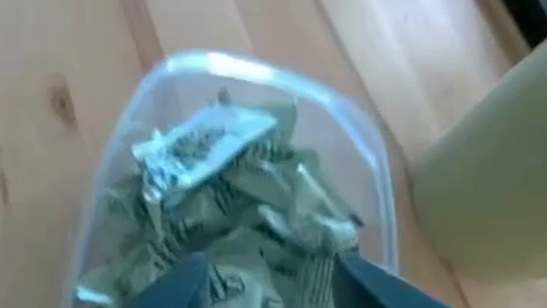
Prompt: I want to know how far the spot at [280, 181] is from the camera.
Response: Approximately 14.4 cm.

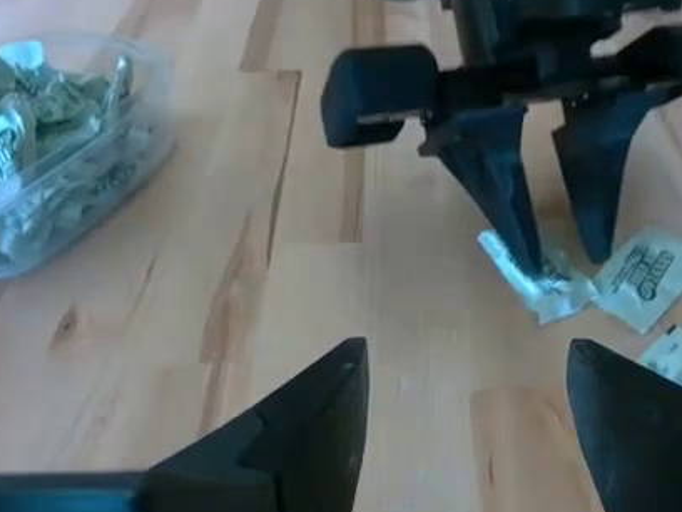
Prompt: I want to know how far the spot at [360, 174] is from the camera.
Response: Approximately 29.6 cm.

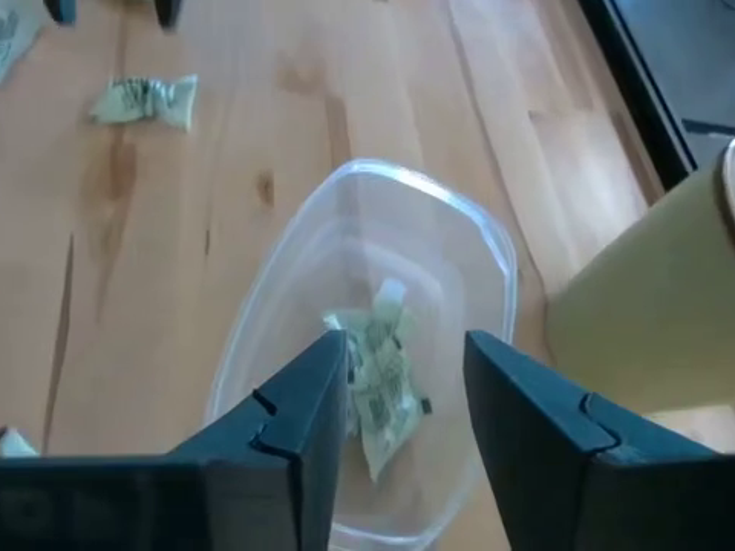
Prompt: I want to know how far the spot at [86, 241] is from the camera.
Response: Approximately 21.1 cm.

